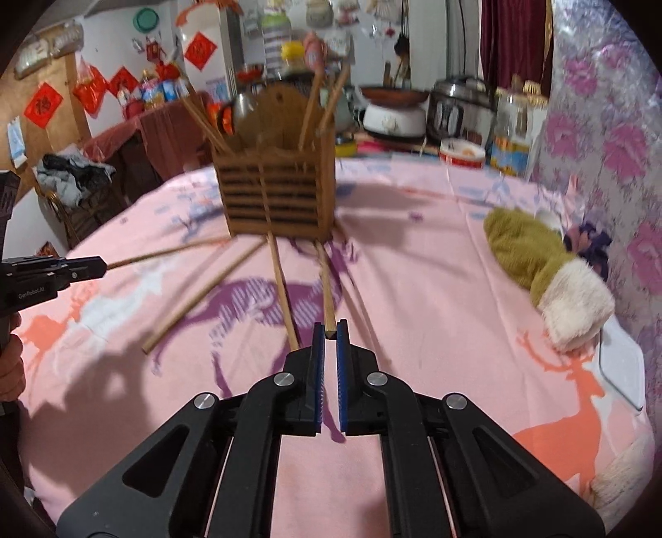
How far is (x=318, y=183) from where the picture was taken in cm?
27.0

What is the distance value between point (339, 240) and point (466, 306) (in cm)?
16.7

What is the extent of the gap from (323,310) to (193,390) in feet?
0.437

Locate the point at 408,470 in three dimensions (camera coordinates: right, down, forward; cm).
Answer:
(1.7, 4.4, 4.0)

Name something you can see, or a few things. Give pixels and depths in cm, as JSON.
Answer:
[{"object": "slatted wooden utensil holder", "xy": [277, 195], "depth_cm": 29.2}]

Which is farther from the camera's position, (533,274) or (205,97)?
(205,97)

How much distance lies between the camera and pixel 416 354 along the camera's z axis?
18.1 centimetres

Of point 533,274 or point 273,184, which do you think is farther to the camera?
point 273,184

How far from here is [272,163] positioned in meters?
0.267

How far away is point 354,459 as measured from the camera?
123 millimetres

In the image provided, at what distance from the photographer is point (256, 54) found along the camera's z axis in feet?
5.852

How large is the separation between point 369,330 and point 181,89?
2.230 meters

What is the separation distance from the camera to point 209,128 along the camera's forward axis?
0.243 metres

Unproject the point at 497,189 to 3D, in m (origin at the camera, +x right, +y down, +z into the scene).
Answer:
(0.346, -0.158, 0.434)

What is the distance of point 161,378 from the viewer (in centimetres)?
16.5

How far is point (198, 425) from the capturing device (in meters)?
0.051

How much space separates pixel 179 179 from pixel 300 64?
0.498m

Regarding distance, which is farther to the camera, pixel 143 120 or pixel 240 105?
pixel 143 120
